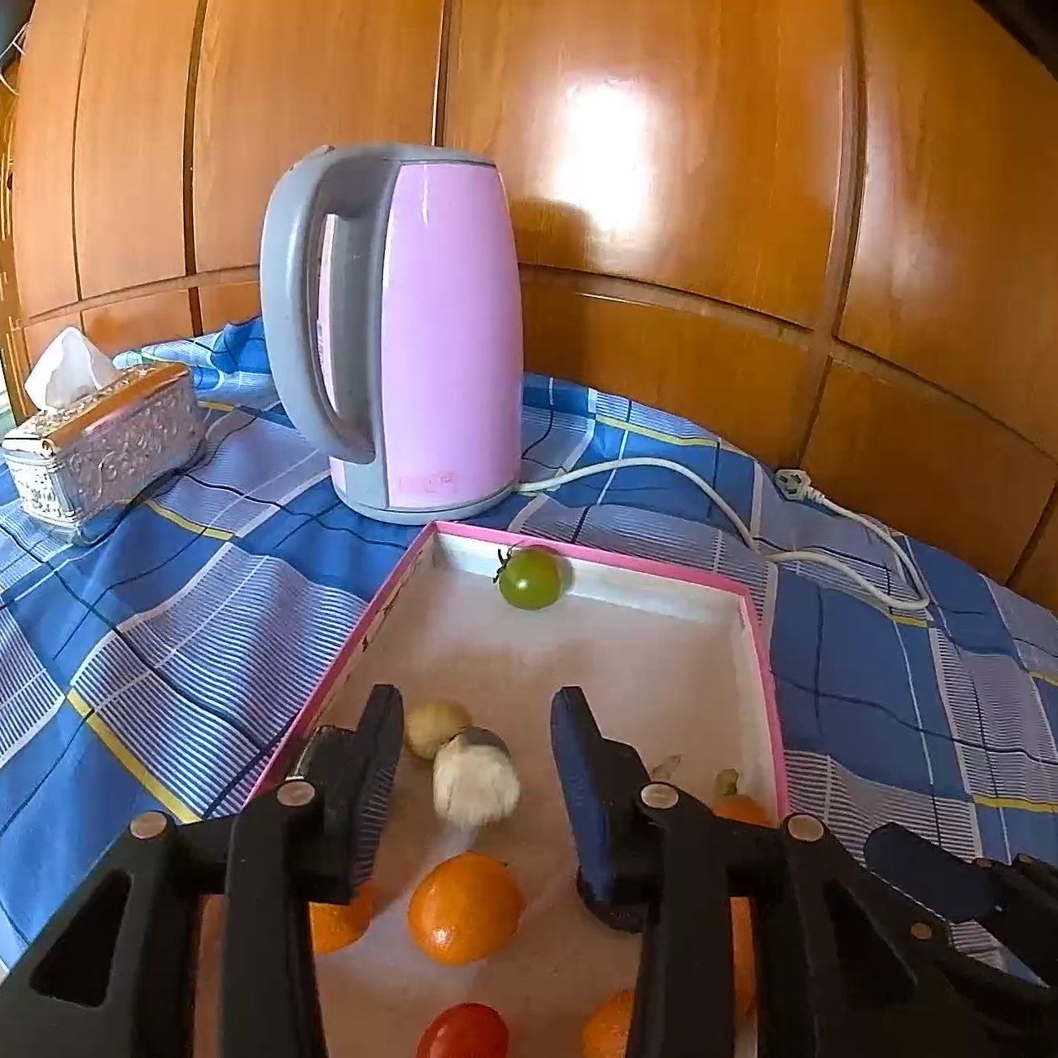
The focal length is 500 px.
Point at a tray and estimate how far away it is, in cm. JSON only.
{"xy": [662, 644], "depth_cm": 25.0}
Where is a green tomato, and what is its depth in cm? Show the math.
Pixel: (526, 578)
Opposite edges: (496, 583), (559, 573)
Span in the image = √((559 - 496)² + (583 - 573)²) = 64 px
Actual span ≈ 3.3 cm
Distance from the camera = focal length × actual span / span in the image = 500 × 3.3 / 64 = 25.8 cm
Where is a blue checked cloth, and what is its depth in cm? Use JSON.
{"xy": [60, 692], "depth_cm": 19.8}
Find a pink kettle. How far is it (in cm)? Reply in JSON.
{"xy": [390, 310], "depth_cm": 24.6}
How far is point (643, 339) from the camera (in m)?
0.413
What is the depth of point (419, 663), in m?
0.235
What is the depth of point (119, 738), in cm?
18.1
